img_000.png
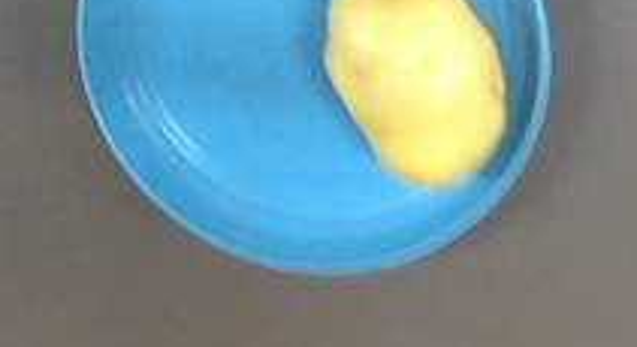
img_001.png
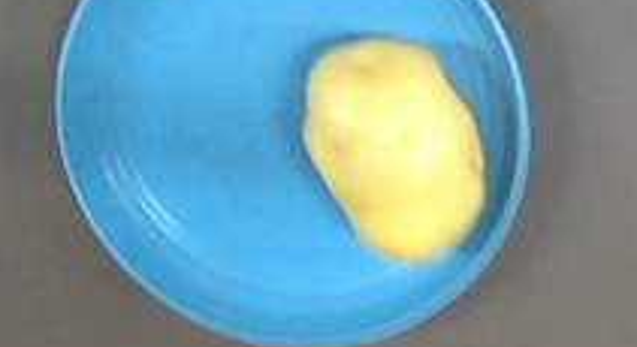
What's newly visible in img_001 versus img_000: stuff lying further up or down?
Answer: Up
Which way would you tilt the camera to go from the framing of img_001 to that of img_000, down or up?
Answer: Down
